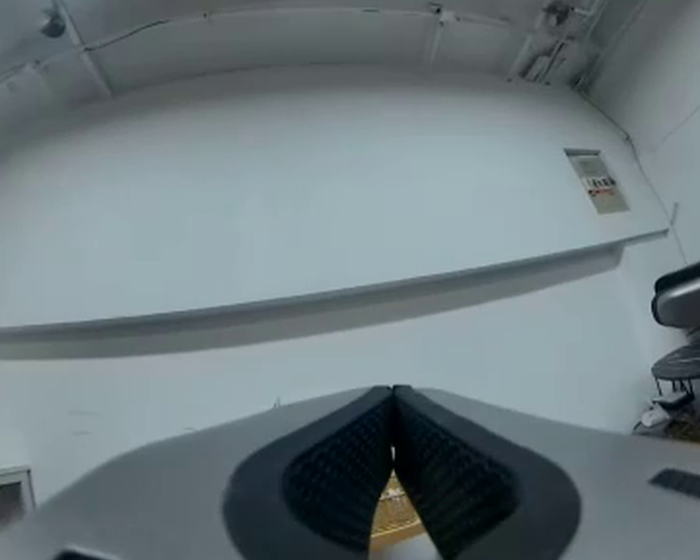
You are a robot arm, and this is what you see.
depth reading for pixel (x=584, y=323): 1.43 meters.
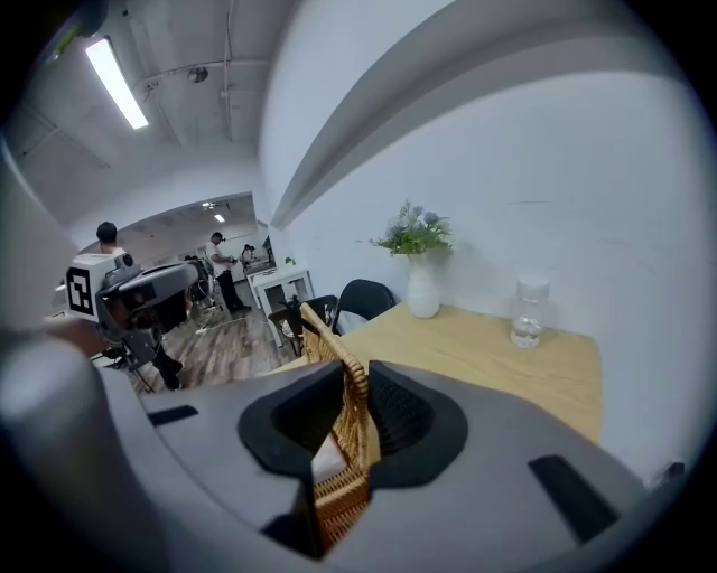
depth reading for pixel (x=452, y=224): 0.44 meters.
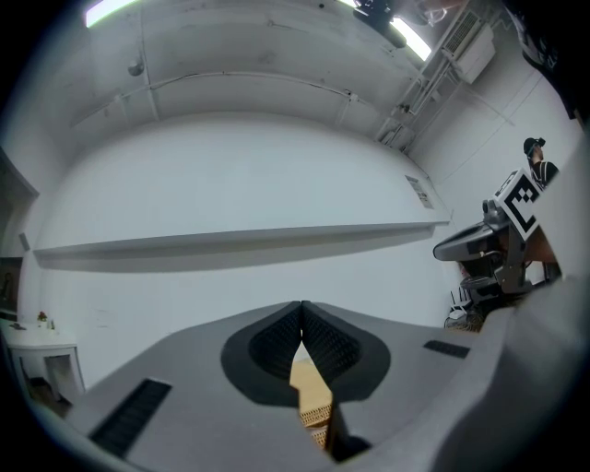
depth reading for pixel (x=292, y=313): 0.10 meters.
